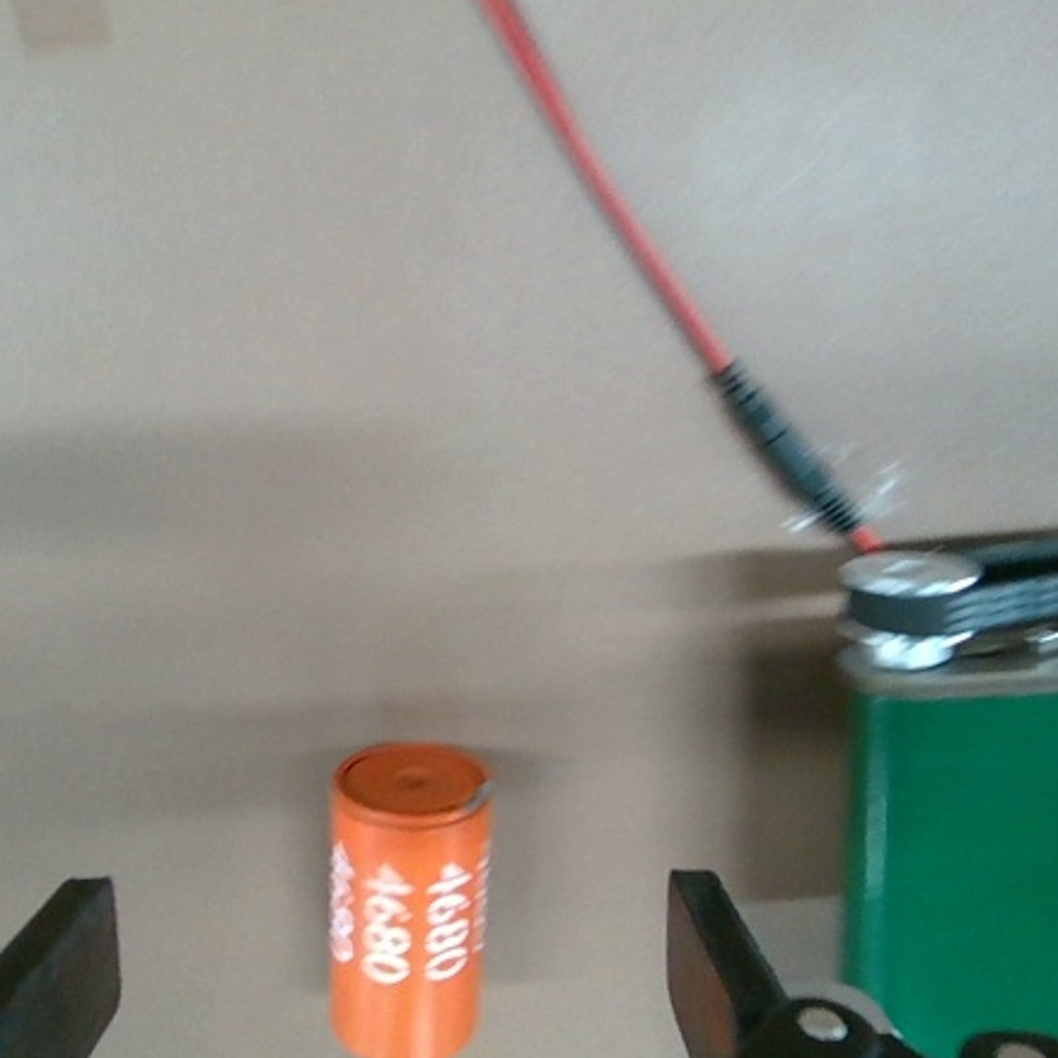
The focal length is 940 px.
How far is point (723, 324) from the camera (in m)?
0.258
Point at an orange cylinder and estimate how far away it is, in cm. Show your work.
Pixel: (409, 902)
Opposite edges: (329, 905), (484, 905)
Apparent size = 484 − 329 = 155 px
True size ≈ 4.4 cm
Distance from the camera = focal length × true size / apparent size = 940 × 4.4 / 155 = 26.7 cm
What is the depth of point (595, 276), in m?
0.255
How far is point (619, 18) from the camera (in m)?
0.240
